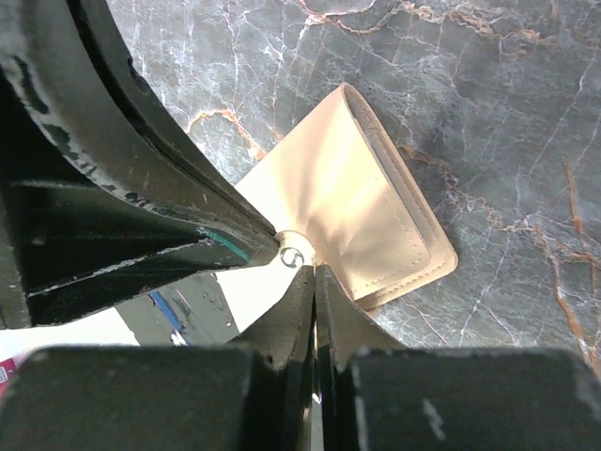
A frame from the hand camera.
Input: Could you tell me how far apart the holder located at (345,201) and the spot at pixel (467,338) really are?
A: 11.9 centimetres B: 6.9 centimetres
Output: B
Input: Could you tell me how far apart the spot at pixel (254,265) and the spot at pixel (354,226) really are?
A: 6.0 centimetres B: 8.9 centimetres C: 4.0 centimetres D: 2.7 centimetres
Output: C
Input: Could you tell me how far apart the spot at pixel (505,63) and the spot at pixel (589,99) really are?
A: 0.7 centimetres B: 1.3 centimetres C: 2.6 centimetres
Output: C
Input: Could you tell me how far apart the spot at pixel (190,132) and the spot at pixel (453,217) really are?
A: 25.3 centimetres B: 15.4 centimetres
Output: B
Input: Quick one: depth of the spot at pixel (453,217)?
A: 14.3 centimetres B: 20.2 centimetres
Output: A
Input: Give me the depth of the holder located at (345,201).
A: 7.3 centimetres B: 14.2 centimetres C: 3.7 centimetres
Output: B
